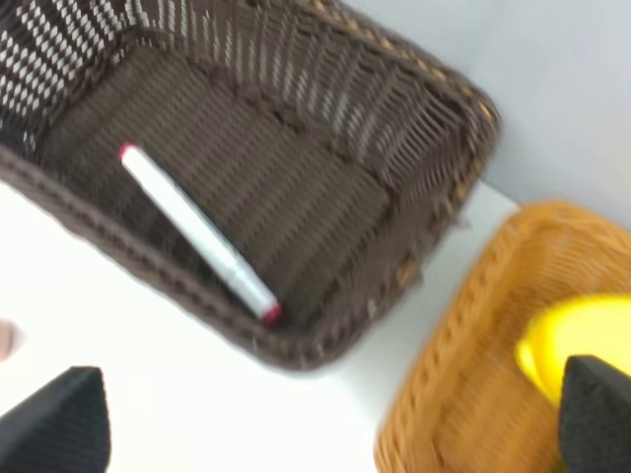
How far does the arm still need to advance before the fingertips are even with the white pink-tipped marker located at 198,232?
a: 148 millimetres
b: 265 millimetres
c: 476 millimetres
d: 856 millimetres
b: 265 millimetres

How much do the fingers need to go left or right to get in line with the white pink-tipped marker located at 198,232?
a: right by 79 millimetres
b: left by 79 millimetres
b: left by 79 millimetres

